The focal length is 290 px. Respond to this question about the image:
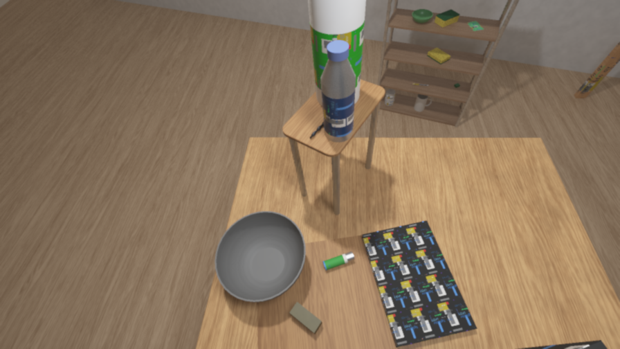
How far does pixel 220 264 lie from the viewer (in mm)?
611

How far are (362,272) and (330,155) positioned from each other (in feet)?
0.975

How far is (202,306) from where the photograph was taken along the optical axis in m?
1.461

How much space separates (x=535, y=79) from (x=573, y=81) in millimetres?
255

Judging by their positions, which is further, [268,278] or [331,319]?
[268,278]

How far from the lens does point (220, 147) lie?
2056mm

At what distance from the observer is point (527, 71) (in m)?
2.209

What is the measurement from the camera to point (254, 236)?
685 millimetres

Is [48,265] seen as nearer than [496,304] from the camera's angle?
No

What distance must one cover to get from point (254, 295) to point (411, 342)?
322mm

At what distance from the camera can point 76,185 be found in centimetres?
197.5

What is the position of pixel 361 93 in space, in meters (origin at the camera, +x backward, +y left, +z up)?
(-0.584, -0.105, 0.166)

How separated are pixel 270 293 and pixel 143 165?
5.956 feet

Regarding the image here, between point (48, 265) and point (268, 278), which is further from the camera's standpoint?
point (48, 265)

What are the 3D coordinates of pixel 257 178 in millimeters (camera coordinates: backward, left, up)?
(-809, 148, -11)

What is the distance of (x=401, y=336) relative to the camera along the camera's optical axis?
550 mm

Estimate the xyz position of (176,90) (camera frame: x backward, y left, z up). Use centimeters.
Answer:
(-246.6, 115.5, 72.5)

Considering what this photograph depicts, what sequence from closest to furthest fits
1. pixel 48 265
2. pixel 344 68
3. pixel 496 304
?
pixel 344 68 → pixel 496 304 → pixel 48 265

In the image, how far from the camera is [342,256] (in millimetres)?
643

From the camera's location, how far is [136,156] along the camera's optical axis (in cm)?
208.0

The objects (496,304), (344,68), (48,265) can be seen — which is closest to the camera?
(344,68)

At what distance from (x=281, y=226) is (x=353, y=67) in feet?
1.253

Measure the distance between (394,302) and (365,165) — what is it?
0.352 metres
